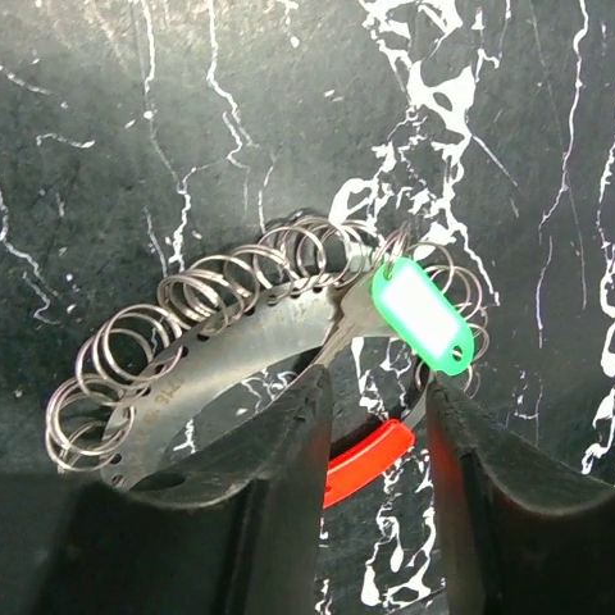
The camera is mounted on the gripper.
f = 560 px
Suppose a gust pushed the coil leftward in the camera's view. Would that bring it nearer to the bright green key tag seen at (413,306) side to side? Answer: No
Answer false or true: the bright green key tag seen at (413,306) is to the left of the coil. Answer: False
